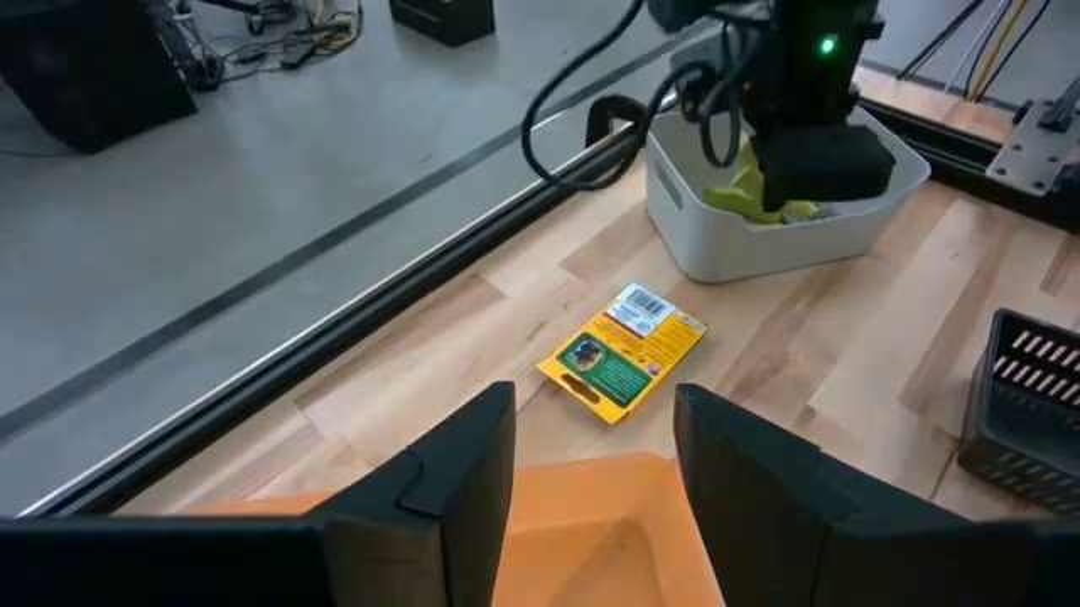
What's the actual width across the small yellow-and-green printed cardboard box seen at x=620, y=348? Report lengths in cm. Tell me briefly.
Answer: That'd be about 6.9 cm.
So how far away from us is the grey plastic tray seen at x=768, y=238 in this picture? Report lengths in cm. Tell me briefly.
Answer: It's roughly 41.2 cm from the lens.
